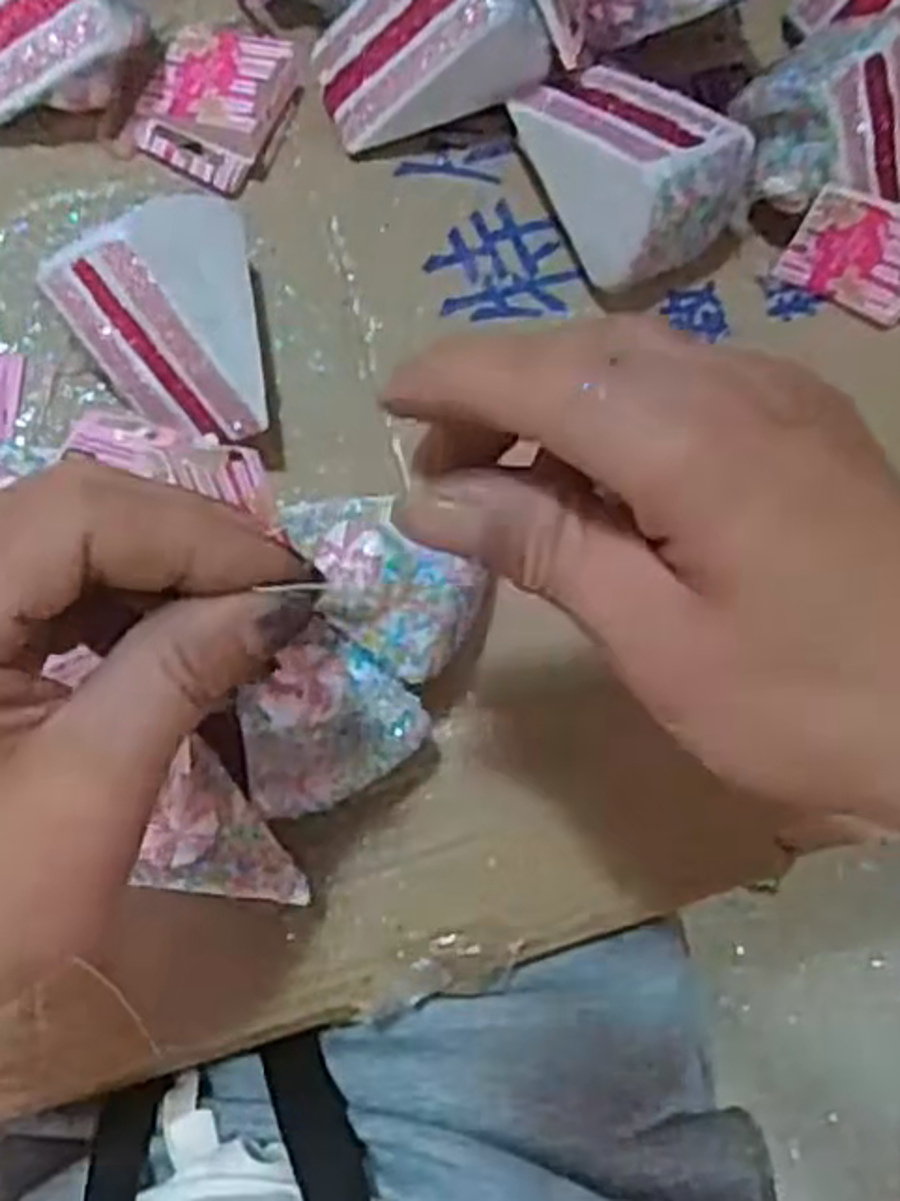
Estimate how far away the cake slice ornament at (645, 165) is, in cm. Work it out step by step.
Endpoints: (593, 65), (694, 262)
Actual span ≈ 8.7 cm
Apparent span = √((694 − 593)² + (262 − 65)²) = 221 px
Focal length ≈ 1170 px
Depth = focal length × actual span ÷ apparent span = 1170 × 8.7 ÷ 221 = 46.1 cm
